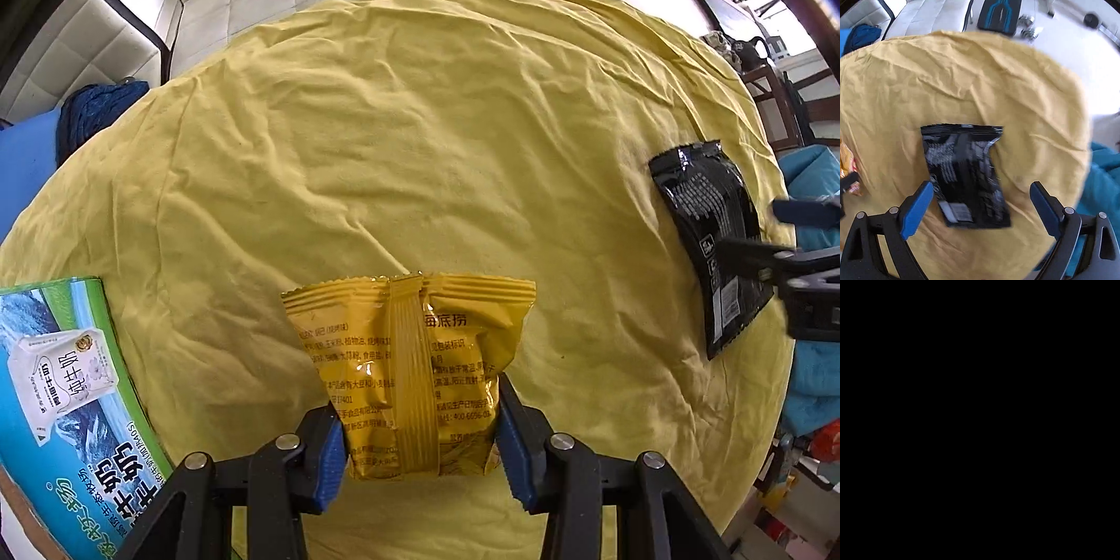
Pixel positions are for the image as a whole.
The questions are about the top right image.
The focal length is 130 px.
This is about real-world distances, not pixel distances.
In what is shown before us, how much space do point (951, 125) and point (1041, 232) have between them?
0.19m

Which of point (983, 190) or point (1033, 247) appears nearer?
point (983, 190)

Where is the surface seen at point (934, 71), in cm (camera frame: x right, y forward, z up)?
(-5.0, 12.7, 7.7)

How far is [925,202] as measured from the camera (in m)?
0.09

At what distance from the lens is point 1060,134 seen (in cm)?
13.4

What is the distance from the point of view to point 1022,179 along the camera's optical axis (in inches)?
5.34

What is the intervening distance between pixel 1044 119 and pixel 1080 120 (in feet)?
0.20

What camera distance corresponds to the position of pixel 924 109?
0.429 ft

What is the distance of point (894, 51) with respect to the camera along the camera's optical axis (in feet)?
0.42

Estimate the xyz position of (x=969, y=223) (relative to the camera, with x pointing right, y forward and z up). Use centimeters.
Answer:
(-1.4, 14.1, -10.4)

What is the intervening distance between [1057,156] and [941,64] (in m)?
0.17

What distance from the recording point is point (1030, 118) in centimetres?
13.2

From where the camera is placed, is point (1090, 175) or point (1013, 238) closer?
point (1013, 238)

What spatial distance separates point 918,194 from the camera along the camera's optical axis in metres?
0.09

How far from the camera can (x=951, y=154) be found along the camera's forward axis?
12.4cm

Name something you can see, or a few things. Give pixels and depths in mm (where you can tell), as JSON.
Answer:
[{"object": "black snack packet", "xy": [964, 172], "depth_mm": 125}, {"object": "teal beanbag", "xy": [1115, 193]}]

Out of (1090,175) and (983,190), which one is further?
(1090,175)

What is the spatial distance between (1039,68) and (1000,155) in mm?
116
